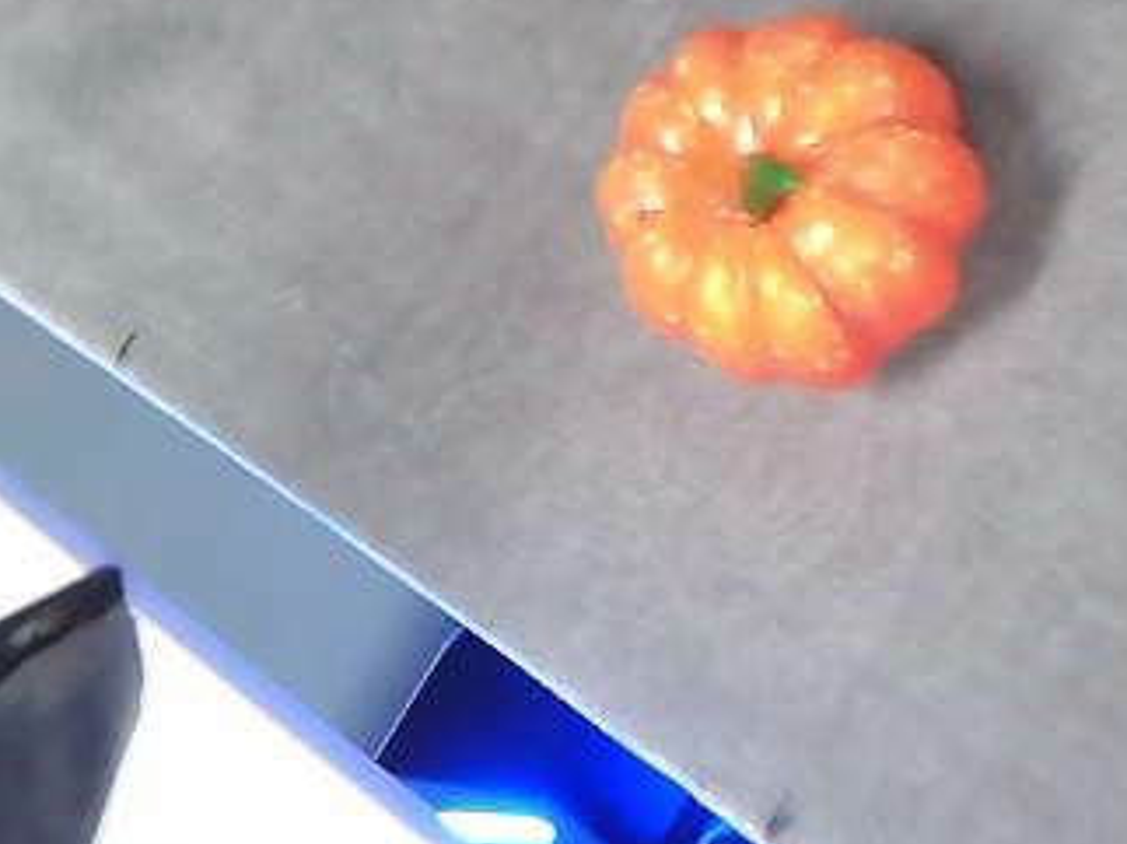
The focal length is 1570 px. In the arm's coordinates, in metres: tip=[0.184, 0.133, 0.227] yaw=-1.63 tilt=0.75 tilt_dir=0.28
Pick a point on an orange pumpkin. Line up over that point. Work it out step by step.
Orange pumpkin: pixel (792, 180)
Going straight down, the gripper lands at: (990, 755)
Error right in the picture ≈ -0.029 m
Error up in the picture ≈ 0.112 m
Picture right, in the arm's axes = (cos(yaw), sin(yaw)) = (cos(-1.63), sin(-1.63)) = (-0.059, -0.998)
Picture up, in the arm's axes = (-sin(yaw), cos(yaw)) = (0.998, -0.059)
Move = error right × picture right + error up × picture up = -0.029 × (-0.059, -0.998) + 0.112 × (0.998, -0.059) = (0.113, 0.022) m
Target = tip + move = (0.184, 0.133) + (0.113, 0.022) = (0.297, 0.155) m
Length of the move = √(0.113² + 0.022²) = 0.115 m
Lined up to begin with (within 0.02 m)? 0.115 ≥ 0.02, so no
